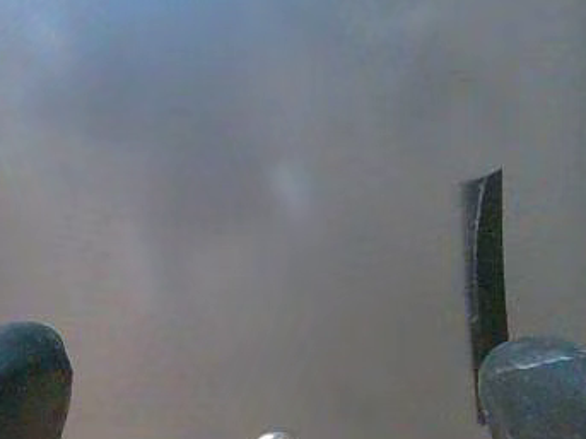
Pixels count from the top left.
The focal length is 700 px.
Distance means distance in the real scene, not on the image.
Can you measure the point at column 504, row 5 to the point at column 368, row 269? Round it. -> Approximately 11 cm
I'd like the distance from the camera to the point at column 315, row 433. Round it. -> Approximately 32 cm
What is the distance between the camera and the point at column 265, row 361? Round it. -> Approximately 30 cm
Please compute the straight-line distance between the point at column 246, row 234 and the point at column 315, row 433. Round it. -> Approximately 11 cm
Looking at this photo, what's the depth of the point at column 246, row 234? Round it. -> Approximately 27 cm
